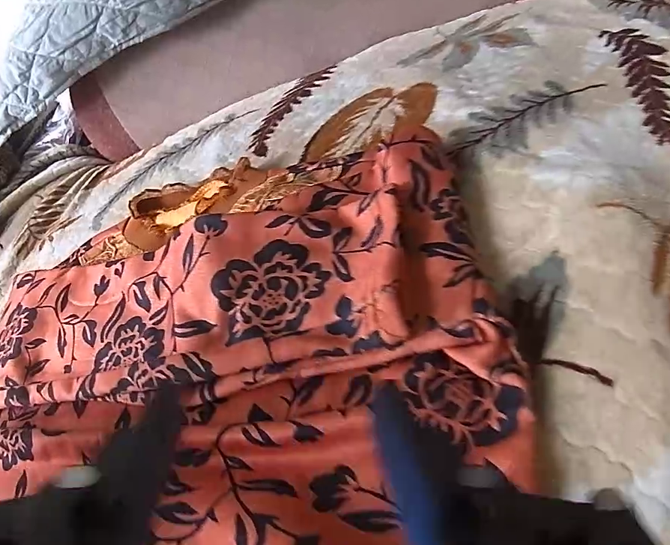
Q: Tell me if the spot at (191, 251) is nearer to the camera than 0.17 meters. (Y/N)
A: N.
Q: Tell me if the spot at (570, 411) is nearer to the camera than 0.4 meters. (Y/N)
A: Y.
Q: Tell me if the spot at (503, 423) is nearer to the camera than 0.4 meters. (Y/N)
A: Y.
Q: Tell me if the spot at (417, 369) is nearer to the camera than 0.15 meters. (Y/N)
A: N.
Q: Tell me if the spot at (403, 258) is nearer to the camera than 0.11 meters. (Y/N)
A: N.
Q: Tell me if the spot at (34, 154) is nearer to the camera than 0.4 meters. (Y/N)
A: N.
